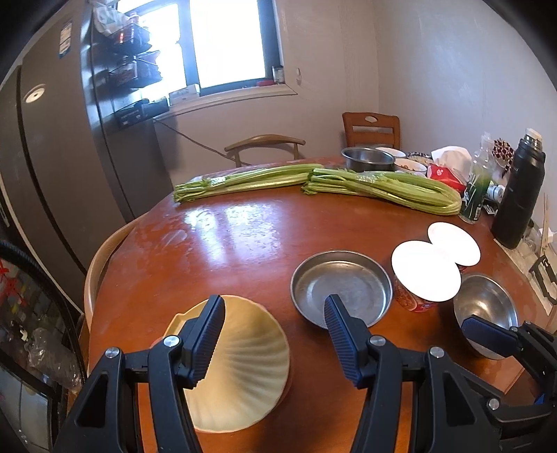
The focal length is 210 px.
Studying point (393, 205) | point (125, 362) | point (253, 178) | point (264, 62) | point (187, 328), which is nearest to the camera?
point (125, 362)

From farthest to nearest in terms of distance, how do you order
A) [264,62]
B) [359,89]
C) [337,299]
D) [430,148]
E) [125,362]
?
1. [359,89]
2. [264,62]
3. [430,148]
4. [337,299]
5. [125,362]

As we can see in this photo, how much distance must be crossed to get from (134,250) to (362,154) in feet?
2.237

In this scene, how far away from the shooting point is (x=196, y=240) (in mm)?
406

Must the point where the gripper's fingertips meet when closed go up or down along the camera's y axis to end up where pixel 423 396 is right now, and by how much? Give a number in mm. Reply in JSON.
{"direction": "down", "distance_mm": 22}

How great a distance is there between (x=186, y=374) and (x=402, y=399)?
9.09 inches

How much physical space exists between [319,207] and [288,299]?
250mm

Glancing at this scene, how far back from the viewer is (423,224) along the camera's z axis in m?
0.384

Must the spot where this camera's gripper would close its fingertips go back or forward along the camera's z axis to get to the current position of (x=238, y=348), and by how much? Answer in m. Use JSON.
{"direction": "forward", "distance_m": 0.079}

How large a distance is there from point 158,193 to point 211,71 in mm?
860

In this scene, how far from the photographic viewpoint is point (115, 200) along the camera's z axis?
2.151 feet

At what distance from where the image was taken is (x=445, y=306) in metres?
0.231

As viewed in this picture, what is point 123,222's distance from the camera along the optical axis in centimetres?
71.7

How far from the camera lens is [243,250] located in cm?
37.1

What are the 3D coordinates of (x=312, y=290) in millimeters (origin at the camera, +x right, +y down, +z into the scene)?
(50, 66, 290)

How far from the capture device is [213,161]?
1291 millimetres

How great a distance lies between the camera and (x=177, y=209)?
1.706 ft

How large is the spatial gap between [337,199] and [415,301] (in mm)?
320

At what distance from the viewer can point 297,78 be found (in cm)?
103.8

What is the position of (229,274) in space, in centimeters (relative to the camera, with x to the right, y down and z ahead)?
(-7.4, 5.0, 33.0)

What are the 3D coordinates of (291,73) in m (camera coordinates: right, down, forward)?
(0.096, -1.049, 1.010)

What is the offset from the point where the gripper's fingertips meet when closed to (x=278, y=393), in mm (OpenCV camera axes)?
(2, 101, 28)

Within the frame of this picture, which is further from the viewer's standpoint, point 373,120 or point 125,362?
point 373,120

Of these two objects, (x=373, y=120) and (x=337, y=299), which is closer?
(x=337, y=299)

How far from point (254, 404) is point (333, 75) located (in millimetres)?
1572

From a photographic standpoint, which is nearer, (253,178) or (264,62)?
(253,178)

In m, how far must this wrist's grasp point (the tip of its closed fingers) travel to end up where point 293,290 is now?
0.150
